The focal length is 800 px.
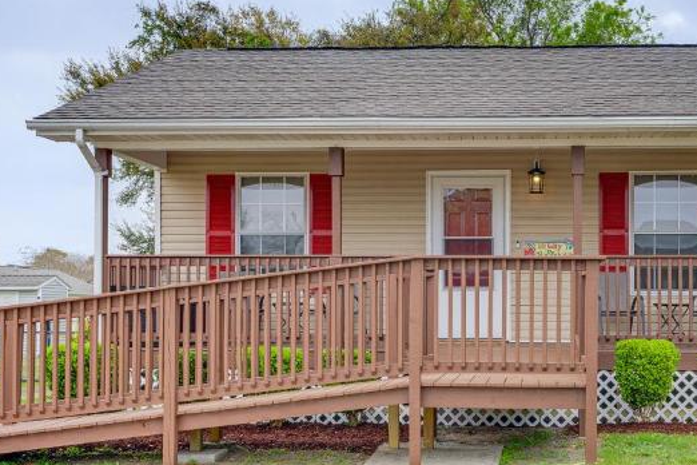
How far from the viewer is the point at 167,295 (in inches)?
256

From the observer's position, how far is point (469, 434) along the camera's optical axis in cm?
760

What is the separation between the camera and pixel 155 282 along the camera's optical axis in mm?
9043

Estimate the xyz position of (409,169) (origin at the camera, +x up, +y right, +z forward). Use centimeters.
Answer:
(85, 84, 1090)

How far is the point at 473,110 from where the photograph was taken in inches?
364

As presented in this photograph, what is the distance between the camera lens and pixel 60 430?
6.54m

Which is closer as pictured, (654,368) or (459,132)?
(654,368)

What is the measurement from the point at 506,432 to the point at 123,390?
363cm

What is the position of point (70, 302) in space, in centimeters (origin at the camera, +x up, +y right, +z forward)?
(-58, -222, 670)

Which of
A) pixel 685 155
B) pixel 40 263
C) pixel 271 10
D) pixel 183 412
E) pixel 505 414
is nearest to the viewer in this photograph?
pixel 183 412

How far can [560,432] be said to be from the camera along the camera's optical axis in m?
7.58

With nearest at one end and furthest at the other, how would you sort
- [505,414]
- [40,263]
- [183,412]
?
[183,412], [505,414], [40,263]

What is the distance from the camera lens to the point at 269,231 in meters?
11.0

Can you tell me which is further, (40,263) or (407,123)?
(40,263)

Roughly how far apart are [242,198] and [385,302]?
4.97 m

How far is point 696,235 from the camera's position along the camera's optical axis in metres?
10.0

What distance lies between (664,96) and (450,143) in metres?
2.68

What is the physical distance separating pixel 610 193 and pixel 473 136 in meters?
2.32

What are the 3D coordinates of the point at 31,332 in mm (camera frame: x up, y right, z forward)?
(-805, -2493, 6608)

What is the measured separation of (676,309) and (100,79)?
19.8 meters

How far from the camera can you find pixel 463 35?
25.5m

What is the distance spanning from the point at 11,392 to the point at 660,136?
7.09m

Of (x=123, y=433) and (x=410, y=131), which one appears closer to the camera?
(x=123, y=433)
